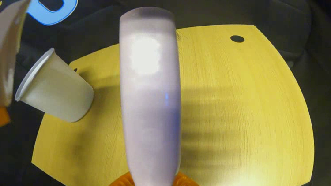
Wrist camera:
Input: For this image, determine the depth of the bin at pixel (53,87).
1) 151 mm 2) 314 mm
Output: 2
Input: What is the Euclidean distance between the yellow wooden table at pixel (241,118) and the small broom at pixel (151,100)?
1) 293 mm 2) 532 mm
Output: 1
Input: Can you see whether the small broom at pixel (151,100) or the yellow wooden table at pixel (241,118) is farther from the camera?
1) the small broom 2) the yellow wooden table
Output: 2
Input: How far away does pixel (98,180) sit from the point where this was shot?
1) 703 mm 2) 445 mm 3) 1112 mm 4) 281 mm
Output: 4
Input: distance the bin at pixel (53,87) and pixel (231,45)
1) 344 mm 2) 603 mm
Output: 2
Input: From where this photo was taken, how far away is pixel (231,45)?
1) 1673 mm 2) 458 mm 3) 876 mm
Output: 2
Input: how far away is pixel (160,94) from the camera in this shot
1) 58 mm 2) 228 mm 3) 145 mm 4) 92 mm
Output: 4
